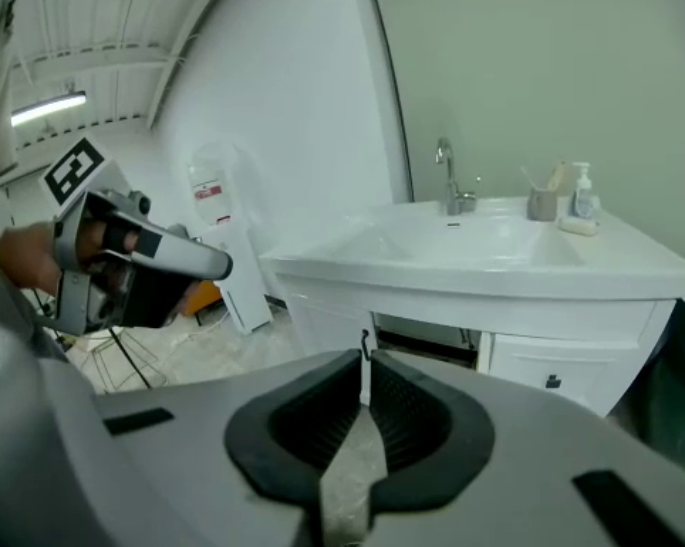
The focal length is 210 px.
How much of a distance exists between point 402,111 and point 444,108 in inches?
7.27

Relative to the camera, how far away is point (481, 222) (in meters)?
0.588

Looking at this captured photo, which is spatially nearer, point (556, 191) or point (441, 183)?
point (556, 191)

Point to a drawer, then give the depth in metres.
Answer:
[554, 377], 0.294 metres

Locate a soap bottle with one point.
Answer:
(581,195)

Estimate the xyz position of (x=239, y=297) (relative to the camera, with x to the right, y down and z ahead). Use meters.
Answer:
(-0.773, 0.189, 1.570)

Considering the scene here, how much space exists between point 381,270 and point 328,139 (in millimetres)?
787

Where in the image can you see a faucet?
(448,178)

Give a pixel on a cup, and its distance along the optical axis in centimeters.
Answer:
[540,206], 45.7 centimeters

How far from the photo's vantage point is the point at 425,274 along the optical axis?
36.3cm

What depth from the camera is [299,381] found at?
0.260 feet

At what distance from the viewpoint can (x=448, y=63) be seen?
0.545 metres

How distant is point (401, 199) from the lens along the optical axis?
2.901ft

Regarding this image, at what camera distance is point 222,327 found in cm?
180.9

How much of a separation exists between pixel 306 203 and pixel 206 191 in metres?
0.770

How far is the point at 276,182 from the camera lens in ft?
4.041

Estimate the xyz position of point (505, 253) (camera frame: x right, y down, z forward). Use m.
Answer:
(0.481, -0.050, 0.531)

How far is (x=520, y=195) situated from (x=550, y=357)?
657 millimetres

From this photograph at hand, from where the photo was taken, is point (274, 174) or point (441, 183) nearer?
point (441, 183)

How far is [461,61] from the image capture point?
515 mm

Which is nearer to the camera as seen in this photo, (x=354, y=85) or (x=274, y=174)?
(x=354, y=85)
